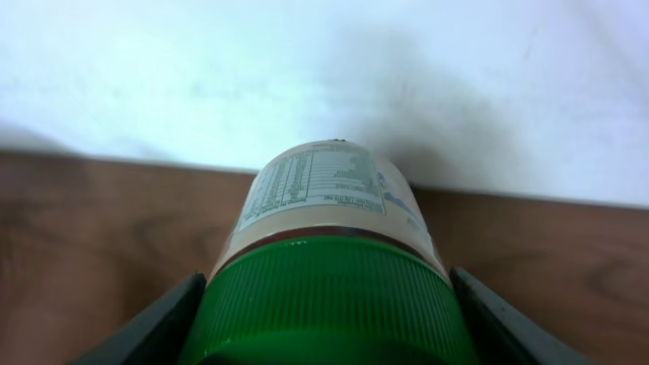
**If I'm looking through this camera, how far away is the bottle at (323, 203), in centimetres? Tell me briefly.**
Close to 8.1 cm.

**Camera distance of the spot at (290, 81), in centimetres? Tell me briefly.**
30.4 cm.

**How far is the spot at (223, 149) from where the picture was taken, in centimetres? Tell me briefly.**
42.1 cm, roughly.

**Is the distance from the camera to the spot at (600, 121) smaller than the distance from the camera to the spot at (171, 141)?**
Yes.

**Depth to the spot at (92, 300), please. I need it in centimetres. Tell me briefly.**
38.5 cm, roughly.

**From the viewpoint of this shot, is the spot at (405, 61) under 19 cm away?**
No.

**How far off is the spot at (136, 261) from whoever took this picture, in centimetres? Tell me briefly.**
That's 40.5 cm.

